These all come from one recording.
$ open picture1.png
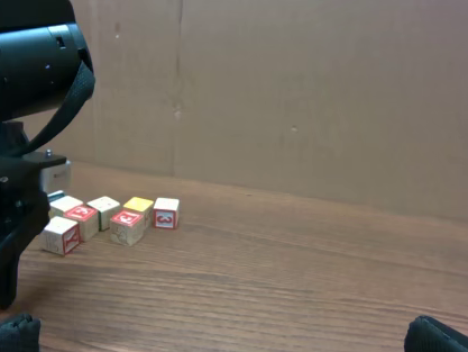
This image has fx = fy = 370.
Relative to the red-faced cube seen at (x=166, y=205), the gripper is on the right.
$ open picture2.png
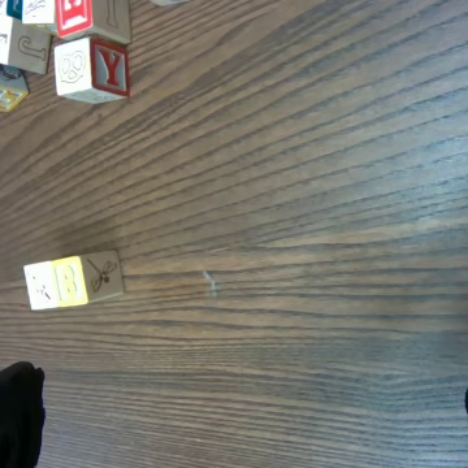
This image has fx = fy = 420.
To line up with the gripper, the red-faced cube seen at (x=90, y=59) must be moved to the right in this image.
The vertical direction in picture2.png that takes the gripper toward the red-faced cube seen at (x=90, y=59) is up.
